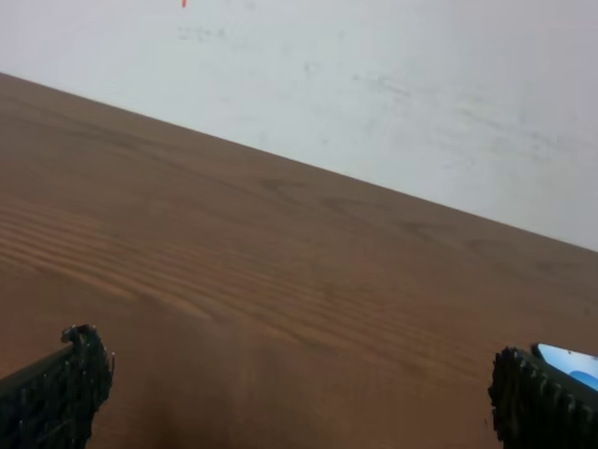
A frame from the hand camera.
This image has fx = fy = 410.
Q: Please say distance from gripper finger tip until the phone. Give it in centimetres. Number only.
A: 40.4
